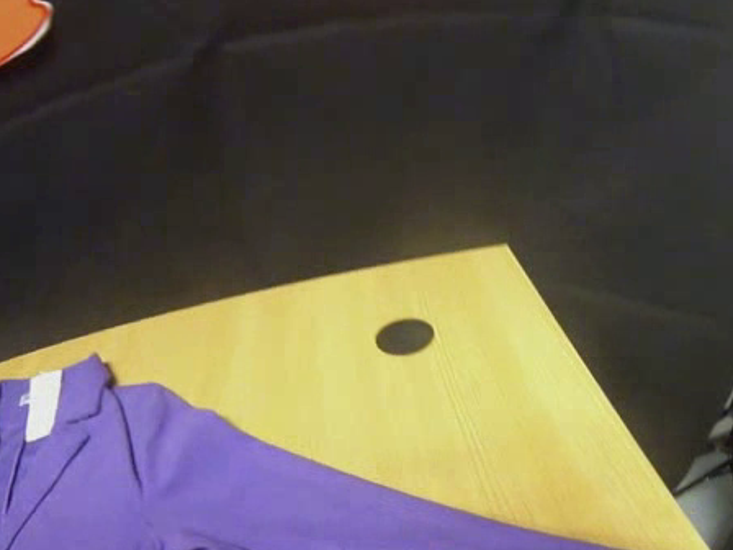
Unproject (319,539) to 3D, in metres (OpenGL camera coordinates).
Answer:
(-0.044, -0.182, -0.298)

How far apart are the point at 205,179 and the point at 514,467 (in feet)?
1.31

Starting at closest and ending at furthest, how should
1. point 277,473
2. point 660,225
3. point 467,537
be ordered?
point 467,537 → point 277,473 → point 660,225

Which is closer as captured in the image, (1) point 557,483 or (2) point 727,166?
(1) point 557,483

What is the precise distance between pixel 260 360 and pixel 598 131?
409 mm

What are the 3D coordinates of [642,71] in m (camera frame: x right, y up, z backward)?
(0.236, 0.235, -0.423)

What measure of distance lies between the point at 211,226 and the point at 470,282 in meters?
0.29

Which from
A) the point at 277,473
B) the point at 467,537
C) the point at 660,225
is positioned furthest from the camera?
the point at 660,225

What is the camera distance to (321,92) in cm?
44.3

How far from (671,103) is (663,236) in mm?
200

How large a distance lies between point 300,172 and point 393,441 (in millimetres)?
293

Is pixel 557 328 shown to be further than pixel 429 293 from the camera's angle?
No

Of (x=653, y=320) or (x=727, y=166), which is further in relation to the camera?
(x=653, y=320)

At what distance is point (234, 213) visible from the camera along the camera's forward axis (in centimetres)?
52.6

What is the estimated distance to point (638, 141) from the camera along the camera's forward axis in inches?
18.69

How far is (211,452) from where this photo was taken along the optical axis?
1.263 feet

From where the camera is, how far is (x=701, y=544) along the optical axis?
225 mm

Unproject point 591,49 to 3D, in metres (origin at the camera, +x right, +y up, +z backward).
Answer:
(0.179, 0.244, -0.415)

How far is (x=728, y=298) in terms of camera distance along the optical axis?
633 millimetres

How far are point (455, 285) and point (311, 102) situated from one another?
26.7 centimetres

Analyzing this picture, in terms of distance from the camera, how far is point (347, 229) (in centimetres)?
56.4

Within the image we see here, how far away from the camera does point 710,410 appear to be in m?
0.70

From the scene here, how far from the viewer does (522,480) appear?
31.0 cm
